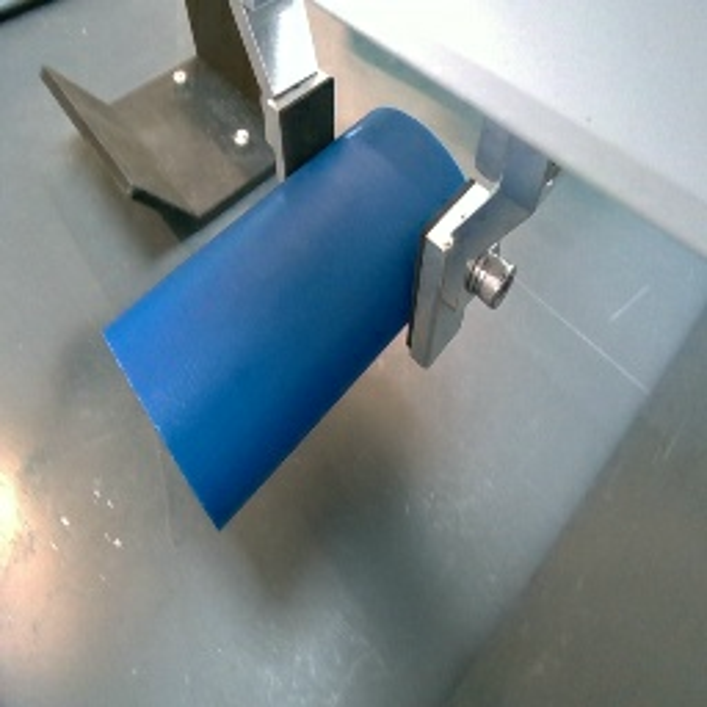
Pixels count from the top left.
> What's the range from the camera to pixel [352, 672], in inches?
Around 5.6 inches.
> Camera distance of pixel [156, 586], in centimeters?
Around 15.7 centimeters.
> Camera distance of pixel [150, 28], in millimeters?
Around 353 millimeters.
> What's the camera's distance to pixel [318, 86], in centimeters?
Around 13.1 centimeters.
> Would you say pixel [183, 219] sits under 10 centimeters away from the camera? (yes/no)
No.
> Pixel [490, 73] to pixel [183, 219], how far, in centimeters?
Around 21.6 centimeters.
